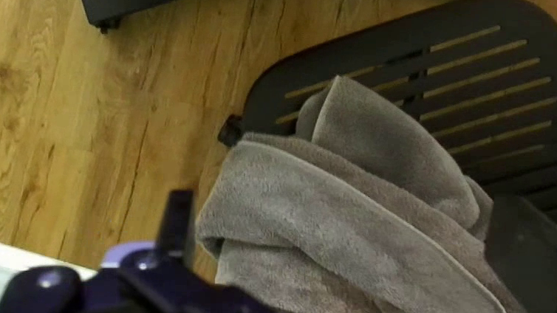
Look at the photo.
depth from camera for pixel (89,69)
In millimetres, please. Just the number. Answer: 1121
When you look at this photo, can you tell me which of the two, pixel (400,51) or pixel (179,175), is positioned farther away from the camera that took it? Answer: pixel (179,175)
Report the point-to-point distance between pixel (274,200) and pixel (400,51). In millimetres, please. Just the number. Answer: 246
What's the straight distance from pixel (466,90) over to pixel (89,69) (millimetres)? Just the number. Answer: 783
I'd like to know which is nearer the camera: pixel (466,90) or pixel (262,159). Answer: pixel (262,159)
